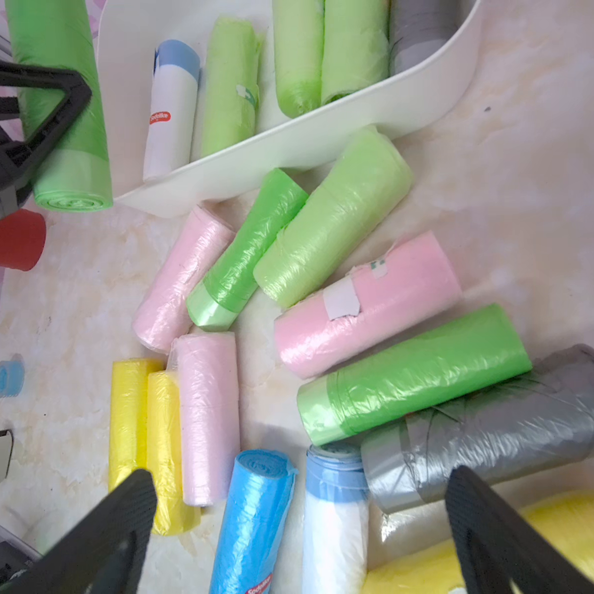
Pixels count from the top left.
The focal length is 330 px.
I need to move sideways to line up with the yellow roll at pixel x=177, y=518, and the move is 10.2 cm left.
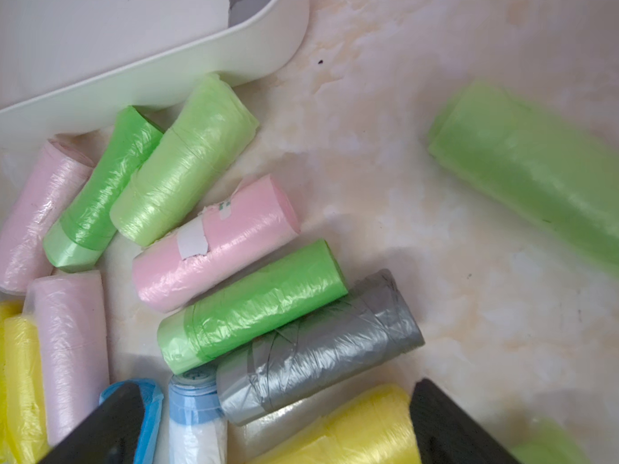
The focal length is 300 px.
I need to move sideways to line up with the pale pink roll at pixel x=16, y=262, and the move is 23.3 cm left.
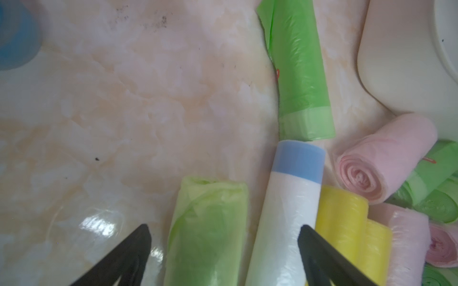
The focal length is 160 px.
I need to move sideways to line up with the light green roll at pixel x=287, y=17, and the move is 5.9 cm right.
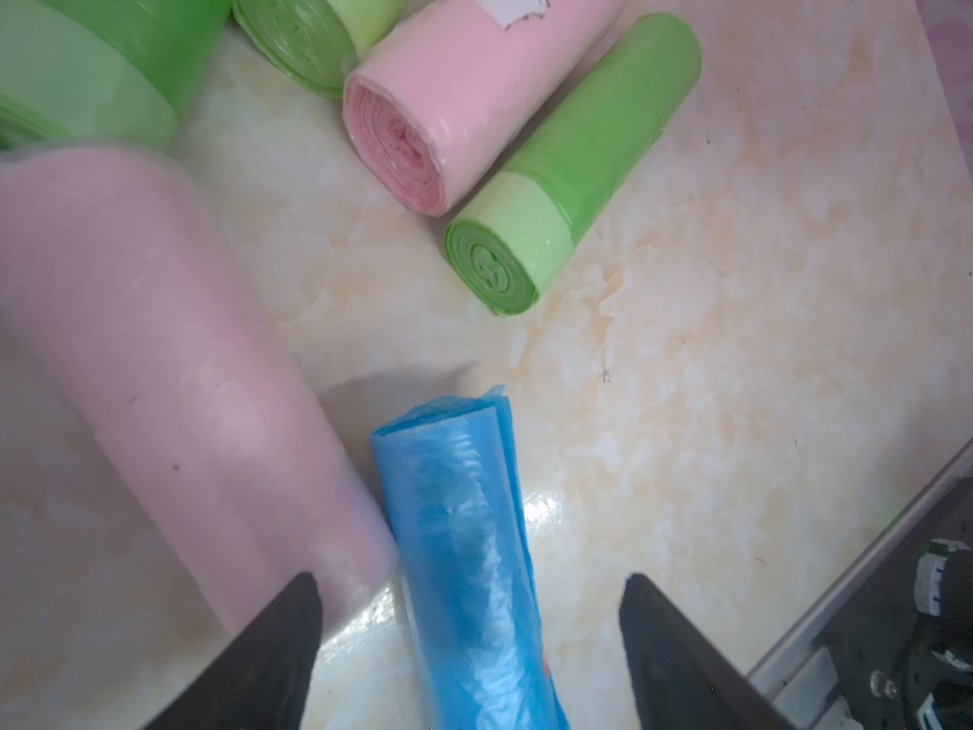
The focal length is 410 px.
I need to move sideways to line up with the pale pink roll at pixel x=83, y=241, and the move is 8.9 cm left.
